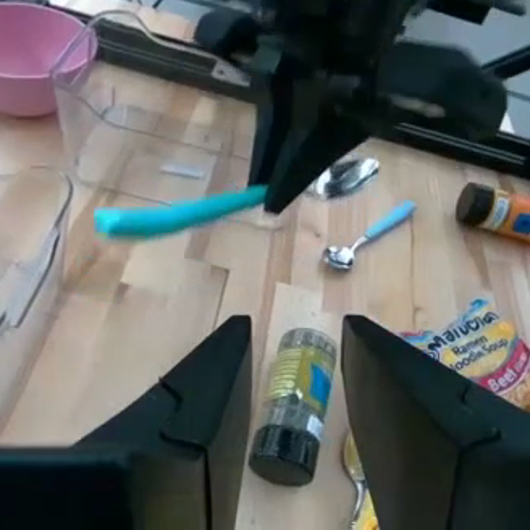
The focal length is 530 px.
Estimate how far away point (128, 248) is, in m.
0.466
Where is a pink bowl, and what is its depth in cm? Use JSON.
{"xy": [2, 39], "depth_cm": 56.9}
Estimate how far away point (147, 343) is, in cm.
40.7
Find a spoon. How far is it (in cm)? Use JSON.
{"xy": [336, 254], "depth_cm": 50.7}
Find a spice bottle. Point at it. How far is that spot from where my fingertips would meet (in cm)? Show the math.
Where the fingertips would meet: at (301, 335), depth ≈ 11.0 cm
Spice bottle: at (516, 215), depth ≈ 57.2 cm
Forward = object depth - fingertip depth = 57.2 - 11.0 = 46.2 cm
Right of the fingertips ≈ 27.8 cm
Down from the fingertips ≈ -5.0 cm
Total distance = sqrt(forward^2 + right^2 + down^2) = sqrt(46.2^2 + 27.8^2 + (-5.0)^2) = 54.2 cm
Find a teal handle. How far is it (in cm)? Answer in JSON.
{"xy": [401, 214], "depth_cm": 57.0}
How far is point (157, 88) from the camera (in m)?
0.649
